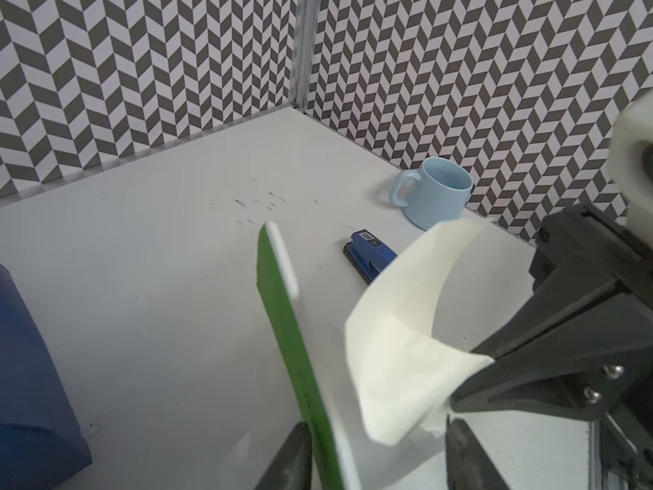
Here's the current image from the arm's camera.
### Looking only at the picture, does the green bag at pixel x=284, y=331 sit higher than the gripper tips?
Yes.

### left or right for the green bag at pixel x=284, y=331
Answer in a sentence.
Compared with the jaws, the green bag at pixel x=284, y=331 is off to the left.

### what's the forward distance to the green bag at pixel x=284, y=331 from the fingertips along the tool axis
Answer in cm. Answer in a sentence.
The forward distance from the fingertips along the gripper's axis to the green bag at pixel x=284, y=331 is 1.6 cm.

